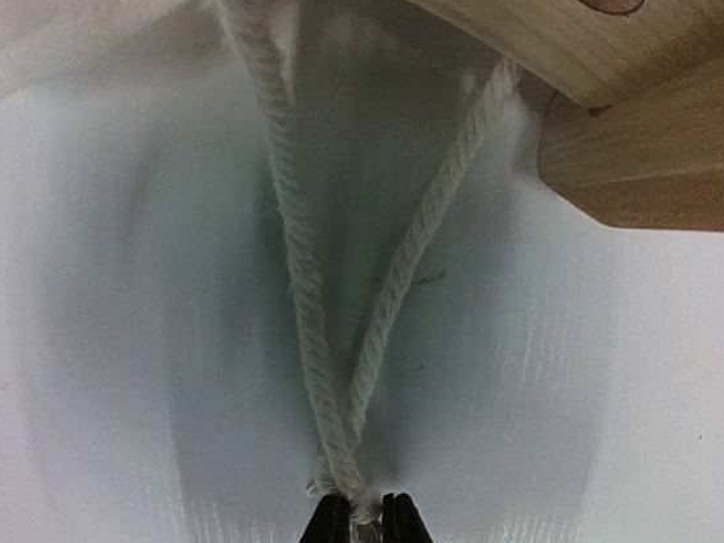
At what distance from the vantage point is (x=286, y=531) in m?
0.101

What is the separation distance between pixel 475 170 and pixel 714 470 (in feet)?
0.371

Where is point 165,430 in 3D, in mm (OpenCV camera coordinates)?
(-50, 40, 102)

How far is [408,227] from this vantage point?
0.095 meters

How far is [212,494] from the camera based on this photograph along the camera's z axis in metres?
0.102

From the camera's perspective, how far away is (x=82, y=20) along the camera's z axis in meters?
0.097

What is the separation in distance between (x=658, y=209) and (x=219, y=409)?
0.327ft

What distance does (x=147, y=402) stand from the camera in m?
0.102

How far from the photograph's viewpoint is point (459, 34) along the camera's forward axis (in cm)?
9.2

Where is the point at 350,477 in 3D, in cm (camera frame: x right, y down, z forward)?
(-0.3, 4.8, 9.7)

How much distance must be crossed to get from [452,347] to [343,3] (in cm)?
8.4

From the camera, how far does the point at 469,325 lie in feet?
0.315

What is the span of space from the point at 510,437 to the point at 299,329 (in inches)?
2.19

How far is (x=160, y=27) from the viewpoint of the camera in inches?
3.79
